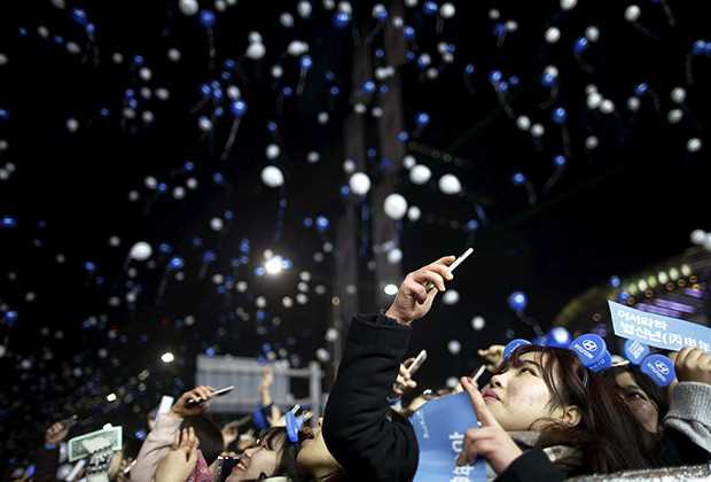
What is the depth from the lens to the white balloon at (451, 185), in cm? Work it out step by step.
Opposite edges: (438, 184), (461, 184)
True size parallel to the image plane ≈ 18.1 cm
Size in the image = 461 − 438 = 23 px
Focal length ≈ 530 px
Depth = focal length × true size / size in the image = 530 × 18.1 / 23 = 417.1 cm
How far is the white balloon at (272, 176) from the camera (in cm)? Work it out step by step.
Opposite edges: (261, 176), (284, 176)
True size parallel to the image plane ≈ 17.0 cm
Size in the image = 284 − 261 = 23 px
Depth = focal length × true size / size in the image = 530 × 17.0 / 23 = 391.7 cm
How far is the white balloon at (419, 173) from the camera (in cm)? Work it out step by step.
Opposite edges: (409, 174), (431, 174)
True size parallel to the image plane ≈ 18.2 cm
Size in the image = 431 − 409 = 22 px
Depth = focal length × true size / size in the image = 530 × 18.2 / 22 = 438.5 cm
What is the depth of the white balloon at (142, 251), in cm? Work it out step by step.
Opposite edges: (129, 251), (152, 251)
True size parallel to the image plane ≈ 16.9 cm
Size in the image = 152 − 129 = 23 px
Depth = focal length × true size / size in the image = 530 × 16.9 / 23 = 389.4 cm
